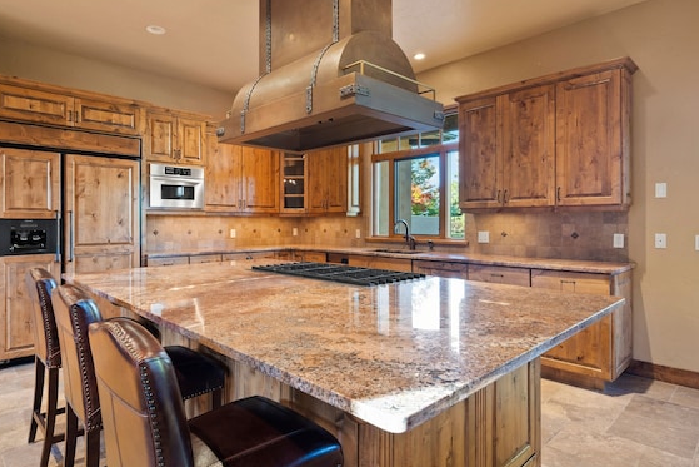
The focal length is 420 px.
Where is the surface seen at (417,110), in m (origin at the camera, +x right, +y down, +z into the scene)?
(0.33, -0.60, 2.06)

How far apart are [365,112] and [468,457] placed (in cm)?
141

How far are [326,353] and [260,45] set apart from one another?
227cm

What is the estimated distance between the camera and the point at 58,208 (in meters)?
3.69

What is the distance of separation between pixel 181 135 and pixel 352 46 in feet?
10.9

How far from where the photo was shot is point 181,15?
3525 millimetres

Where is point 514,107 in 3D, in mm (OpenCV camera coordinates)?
(1460, -1121, 3720)

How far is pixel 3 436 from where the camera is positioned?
95.0 inches

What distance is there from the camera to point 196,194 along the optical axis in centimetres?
487

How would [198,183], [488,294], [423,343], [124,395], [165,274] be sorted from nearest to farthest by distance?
[124,395], [423,343], [488,294], [165,274], [198,183]

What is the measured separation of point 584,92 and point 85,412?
3778 millimetres

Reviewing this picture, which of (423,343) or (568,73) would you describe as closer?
(423,343)

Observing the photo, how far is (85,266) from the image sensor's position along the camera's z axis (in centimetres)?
385

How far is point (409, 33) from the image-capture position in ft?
12.7

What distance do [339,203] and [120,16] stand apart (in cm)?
294

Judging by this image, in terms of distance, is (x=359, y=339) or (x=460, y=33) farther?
(x=460, y=33)

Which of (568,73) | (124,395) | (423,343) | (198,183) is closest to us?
(124,395)

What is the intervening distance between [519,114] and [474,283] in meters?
2.15

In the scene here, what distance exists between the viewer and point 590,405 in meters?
2.92

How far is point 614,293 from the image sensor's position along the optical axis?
9.97 ft

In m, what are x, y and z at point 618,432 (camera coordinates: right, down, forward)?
(1.58, 1.17, 2.54)

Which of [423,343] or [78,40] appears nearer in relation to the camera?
[423,343]

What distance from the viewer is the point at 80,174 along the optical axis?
3.81 meters
